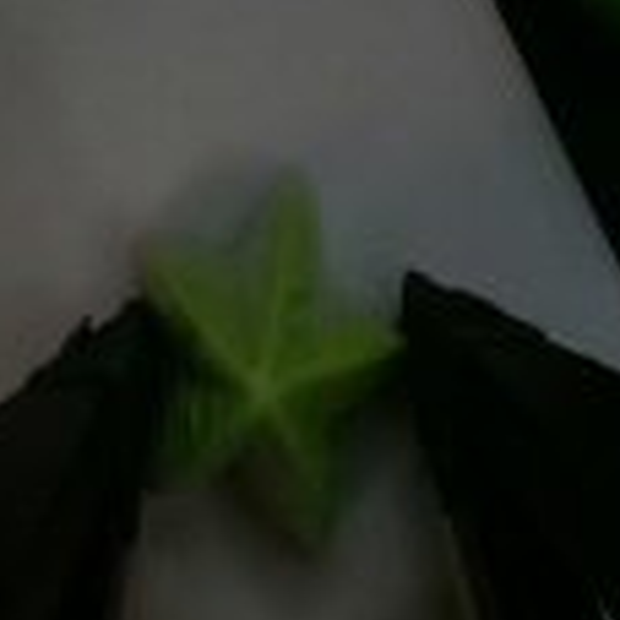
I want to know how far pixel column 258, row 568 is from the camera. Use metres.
About 0.145 metres.
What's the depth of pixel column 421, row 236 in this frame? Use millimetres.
Roughly 151 millimetres.
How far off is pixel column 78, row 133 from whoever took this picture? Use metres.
Its depth is about 0.146 metres.
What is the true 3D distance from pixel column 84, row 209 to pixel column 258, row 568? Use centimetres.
Looks like 5.5 centimetres.
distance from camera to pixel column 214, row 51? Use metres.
Somewhere near 0.149 metres.
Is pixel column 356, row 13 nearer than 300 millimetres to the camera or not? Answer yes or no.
Yes
